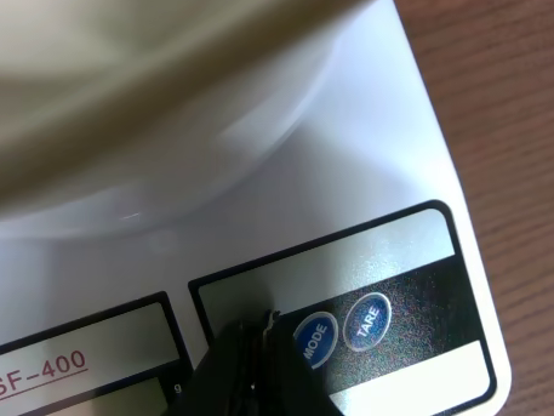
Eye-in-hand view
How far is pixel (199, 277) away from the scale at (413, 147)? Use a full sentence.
Going straight from pixel (199, 277) to the scale at (413, 147) covers 0.062 m.

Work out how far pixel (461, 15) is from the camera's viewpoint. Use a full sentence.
In this image, the depth of pixel (461, 15) is roughly 0.127 m.

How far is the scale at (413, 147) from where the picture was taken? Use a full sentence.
The distance between the camera and the scale at (413, 147) comes out to 0.101 m.

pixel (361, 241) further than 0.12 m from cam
Nope

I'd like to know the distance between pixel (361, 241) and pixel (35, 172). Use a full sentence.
A straight line from pixel (361, 241) to pixel (35, 172) would be 0.081 m long.

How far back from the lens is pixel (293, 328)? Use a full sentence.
Pixel (293, 328) lies at roughly 0.097 m from the camera.

